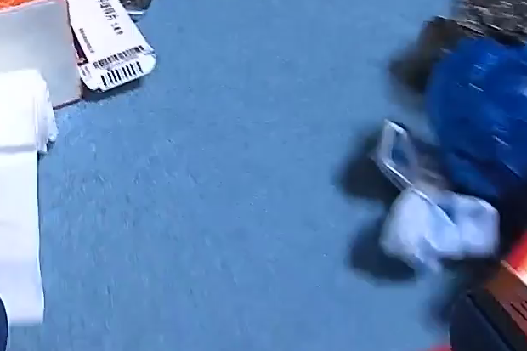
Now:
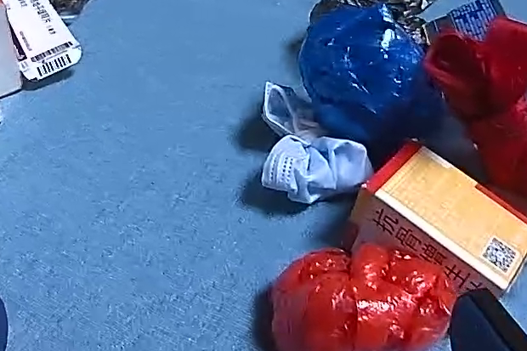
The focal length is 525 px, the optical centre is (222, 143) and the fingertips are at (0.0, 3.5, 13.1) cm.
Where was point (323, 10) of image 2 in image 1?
[441, 34]
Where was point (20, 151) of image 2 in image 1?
[80, 182]
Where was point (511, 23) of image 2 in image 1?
out of view
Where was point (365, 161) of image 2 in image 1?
[496, 227]
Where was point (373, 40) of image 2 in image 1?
[522, 88]
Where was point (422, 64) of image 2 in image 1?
out of view
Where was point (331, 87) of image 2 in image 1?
[471, 139]
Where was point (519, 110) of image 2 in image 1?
out of view
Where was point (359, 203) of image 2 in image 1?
[495, 283]
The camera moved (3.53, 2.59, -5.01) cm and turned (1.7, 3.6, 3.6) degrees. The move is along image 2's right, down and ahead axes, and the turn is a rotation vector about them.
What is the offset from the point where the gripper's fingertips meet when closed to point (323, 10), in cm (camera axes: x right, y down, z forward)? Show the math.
In image 1: (441, 34)
Lens distortion: too large to triangulate
Depth by eye ≈ 34.6 cm
Right of the camera ≈ 6.9 cm
Down from the camera ≈ -9.1 cm
Offset = (right, down, depth) − fingertips = (6.9, -9.1, 34.6) − (0.0, 3.5, 13.1) = (6.9, -12.6, 21.5) cm
Would the fingertips close on that exact spot? no
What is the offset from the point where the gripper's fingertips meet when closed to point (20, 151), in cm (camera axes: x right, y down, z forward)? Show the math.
In image 1: (80, 182)
Lens distortion: significant, but it mostly cancels in the depth
Without the rotation = (80, 182) rotated by (-1.7, -3.6, -3.6) degrees = (47, 209)
Parallax in y = 209 − 151 = 58 px
Pixels from centre = 209 − 143 = 66 px
Depth = (focal length × move down − pixels from centre × move ahead) / parallax = (525 × 2.59 − 66 × (-5.01)) / 58 = (1359.75 − (-330.66)) / 58 = 1690.41 / 58 = 29.1 cm
Right of the camera ≈ -11.8 cm
Down from the camera ≈ 0.5 cm
Offset = (right, down, depth) − fingertips = (-11.8, 0.5, 29.1) − (0.0, 3.5, 13.1) = (-11.8, -3.0, 16.0) cm
Would the fingertips close on that exact spot? no
